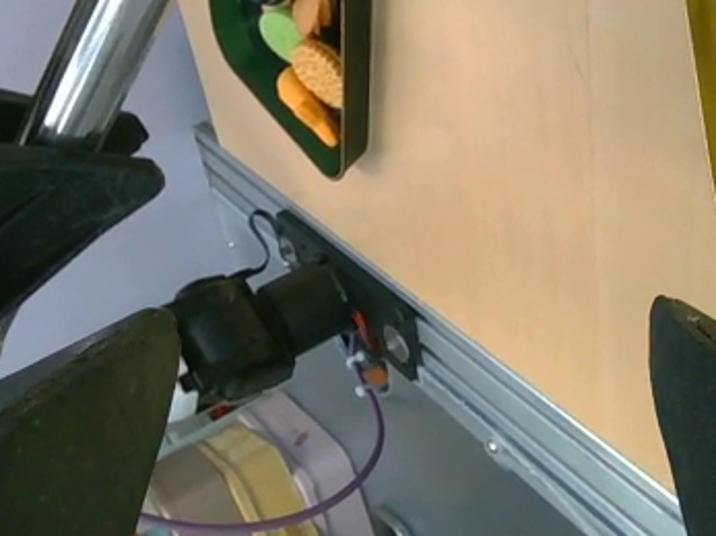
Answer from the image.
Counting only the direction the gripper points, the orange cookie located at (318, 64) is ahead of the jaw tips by 28.9 centimetres.
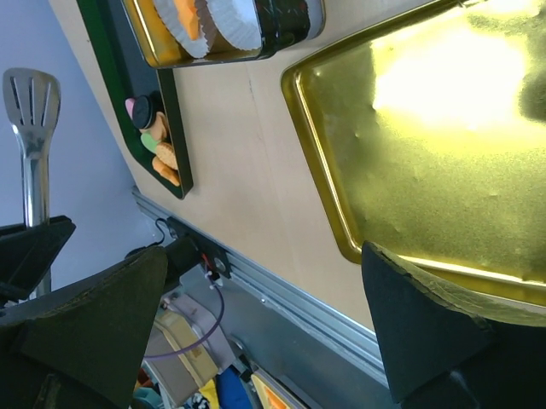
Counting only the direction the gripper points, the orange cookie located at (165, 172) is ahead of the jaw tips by 27.6 centimetres.
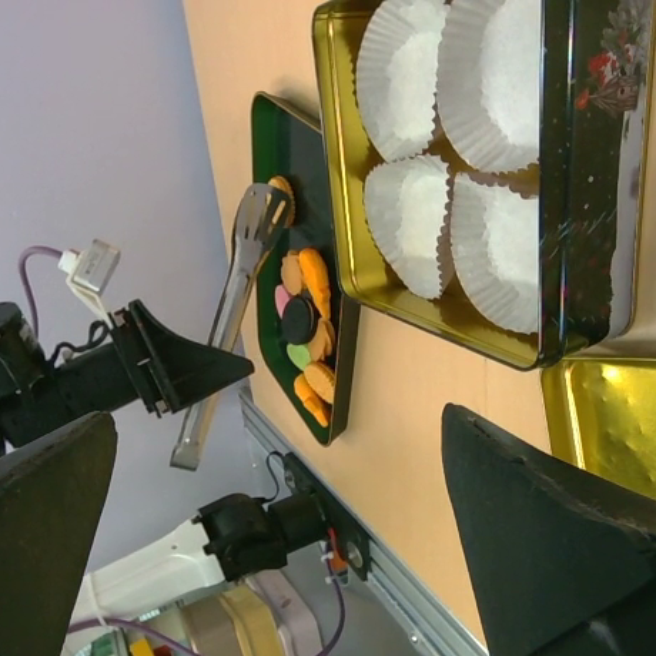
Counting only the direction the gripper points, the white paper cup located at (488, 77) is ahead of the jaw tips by 18.8 centimetres.
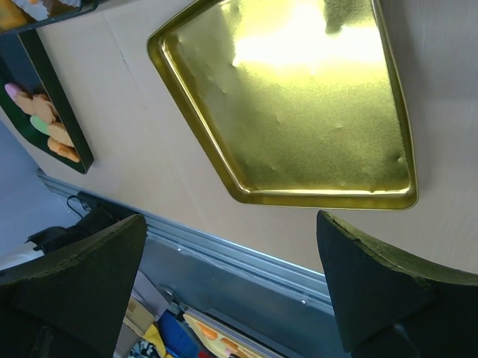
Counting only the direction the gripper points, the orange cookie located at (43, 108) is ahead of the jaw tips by 25.9 centimetres.
